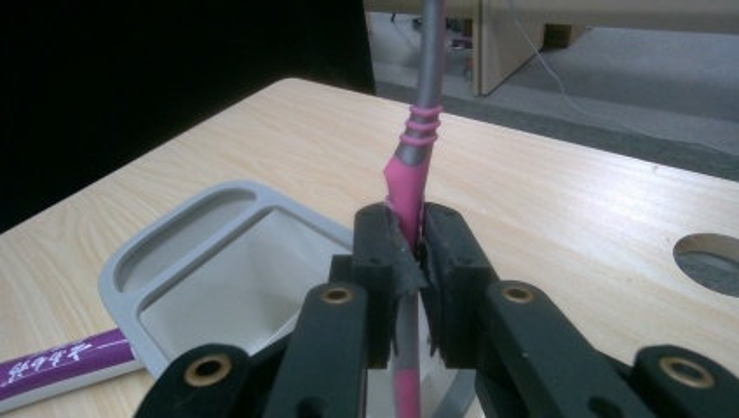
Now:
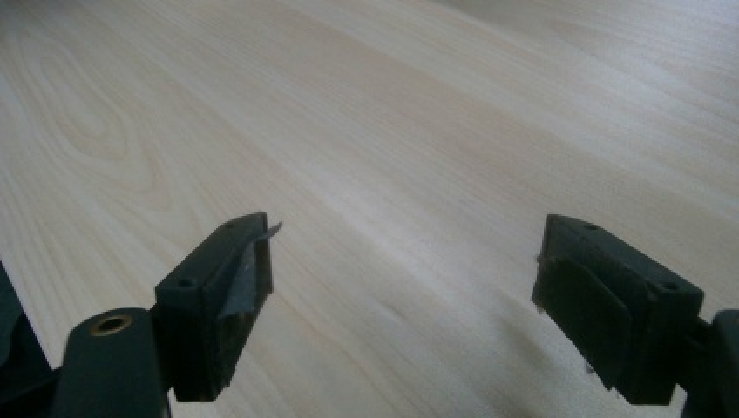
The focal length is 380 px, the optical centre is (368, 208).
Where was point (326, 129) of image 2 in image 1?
out of view
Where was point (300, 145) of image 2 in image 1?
out of view
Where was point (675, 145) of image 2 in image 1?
out of view
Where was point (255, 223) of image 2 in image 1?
on the gripper
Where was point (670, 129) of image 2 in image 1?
out of view
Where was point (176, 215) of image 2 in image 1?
out of view
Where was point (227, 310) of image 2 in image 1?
on the gripper
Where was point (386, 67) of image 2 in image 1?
out of view
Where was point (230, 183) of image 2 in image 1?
out of view
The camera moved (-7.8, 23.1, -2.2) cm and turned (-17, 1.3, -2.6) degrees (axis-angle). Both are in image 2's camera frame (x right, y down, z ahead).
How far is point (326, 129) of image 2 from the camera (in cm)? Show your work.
Match in image 1: out of view, so can't triangulate
Depth ≈ 17.5 cm
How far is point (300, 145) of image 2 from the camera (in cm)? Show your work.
Match in image 1: out of view, so can't triangulate
Depth ≈ 17.2 cm
